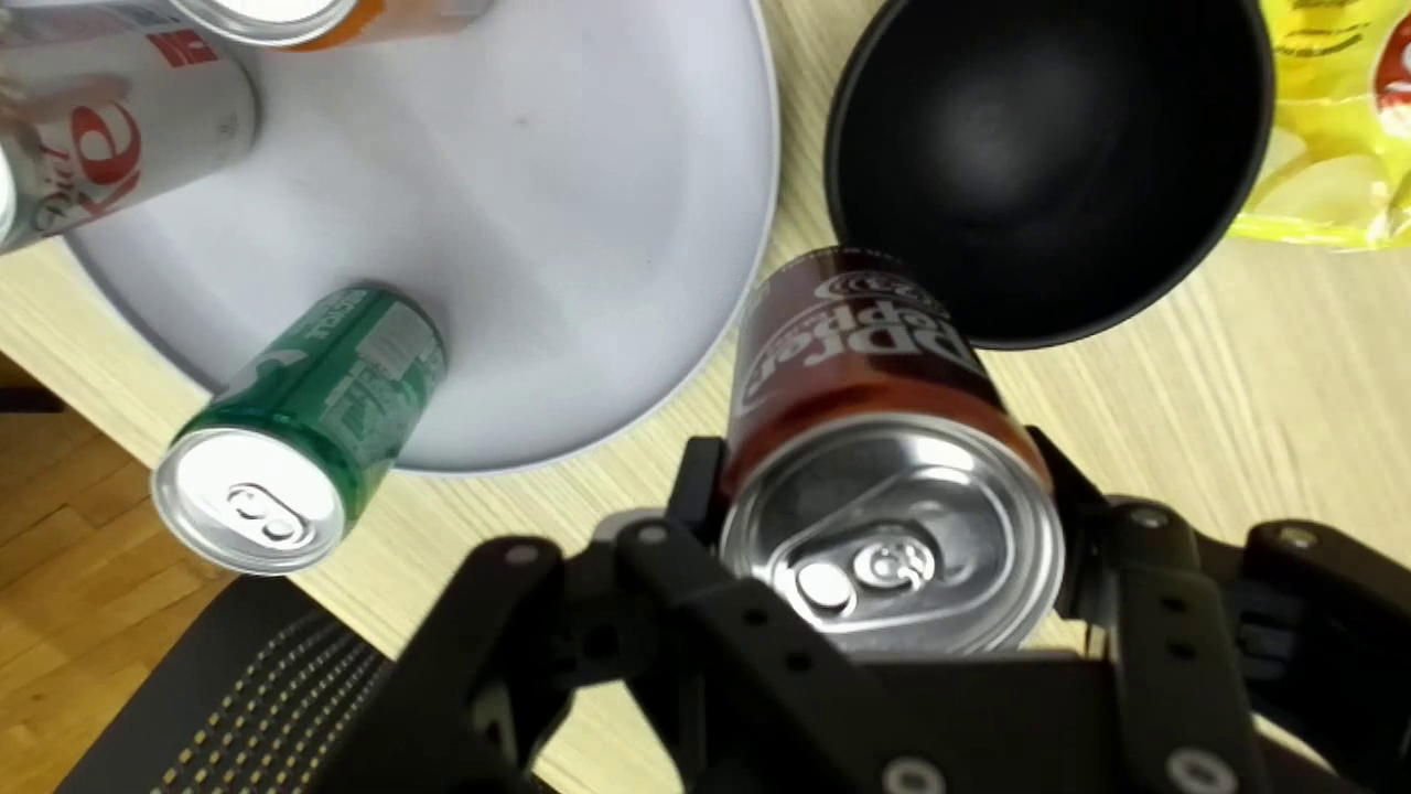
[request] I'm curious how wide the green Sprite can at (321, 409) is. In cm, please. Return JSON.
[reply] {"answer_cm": 6}
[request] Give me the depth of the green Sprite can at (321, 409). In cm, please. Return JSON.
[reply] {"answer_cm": 24}
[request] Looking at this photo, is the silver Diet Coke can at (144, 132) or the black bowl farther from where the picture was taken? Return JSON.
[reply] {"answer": "black bowl"}
